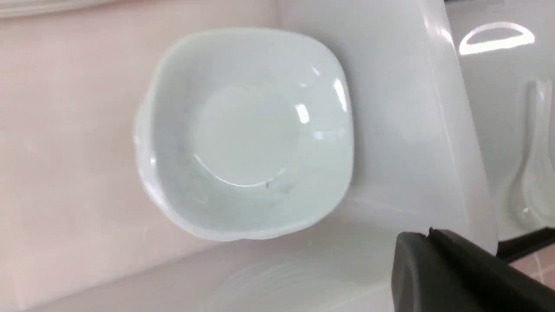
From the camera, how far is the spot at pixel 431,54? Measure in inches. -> 7.7 in.
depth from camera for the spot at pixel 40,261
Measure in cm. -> 26.2 cm.
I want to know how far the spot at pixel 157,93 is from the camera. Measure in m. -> 0.216 m.
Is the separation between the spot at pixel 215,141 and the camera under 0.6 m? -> Yes.
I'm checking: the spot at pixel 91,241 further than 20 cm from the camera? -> Yes.
